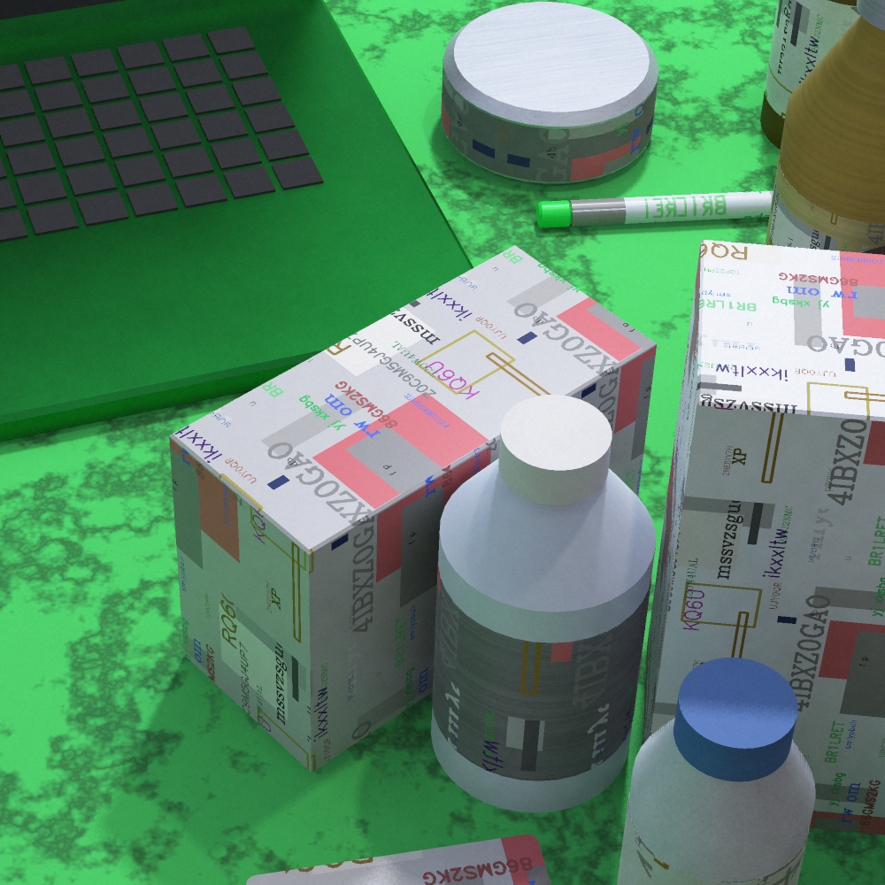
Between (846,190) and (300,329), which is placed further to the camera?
(300,329)

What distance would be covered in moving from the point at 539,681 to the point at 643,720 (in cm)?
7.7

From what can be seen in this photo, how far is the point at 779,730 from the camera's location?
23.02 inches

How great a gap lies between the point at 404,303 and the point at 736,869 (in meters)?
0.307

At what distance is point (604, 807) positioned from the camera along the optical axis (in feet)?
2.290

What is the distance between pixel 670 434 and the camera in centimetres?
81.8

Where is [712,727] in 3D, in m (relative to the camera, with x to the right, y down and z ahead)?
(0.067, 0.071, 0.585)

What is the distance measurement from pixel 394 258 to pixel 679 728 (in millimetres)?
316

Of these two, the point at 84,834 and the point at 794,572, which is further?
the point at 84,834

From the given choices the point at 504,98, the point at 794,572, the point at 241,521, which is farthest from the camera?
the point at 504,98

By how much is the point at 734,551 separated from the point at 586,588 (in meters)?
0.043

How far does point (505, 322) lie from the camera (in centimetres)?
71.2

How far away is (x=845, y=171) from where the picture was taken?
72.6 centimetres

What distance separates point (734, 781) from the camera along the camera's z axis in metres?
0.590

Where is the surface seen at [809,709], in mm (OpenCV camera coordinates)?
(103, 75, 658)

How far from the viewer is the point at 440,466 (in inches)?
26.19

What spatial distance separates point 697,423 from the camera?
590mm
